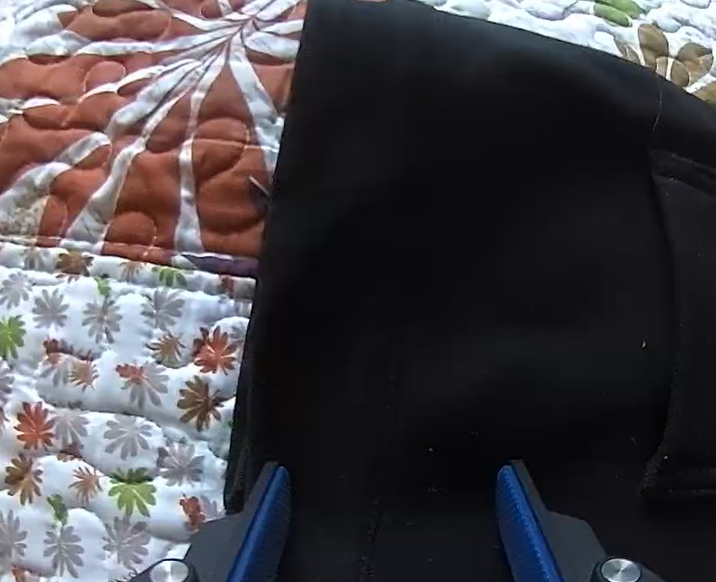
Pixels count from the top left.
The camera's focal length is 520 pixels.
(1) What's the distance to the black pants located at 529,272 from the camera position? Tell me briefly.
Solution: About 11.5cm from the camera.
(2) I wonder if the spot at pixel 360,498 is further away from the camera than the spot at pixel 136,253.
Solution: Nope.
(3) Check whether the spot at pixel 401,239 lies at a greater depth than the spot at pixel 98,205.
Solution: Nope.
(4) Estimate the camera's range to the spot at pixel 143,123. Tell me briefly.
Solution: Depth: 16.4cm.
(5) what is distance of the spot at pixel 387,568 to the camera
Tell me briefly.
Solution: About 10.1cm.
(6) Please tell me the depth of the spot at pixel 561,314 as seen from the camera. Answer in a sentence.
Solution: That's 11.3cm.
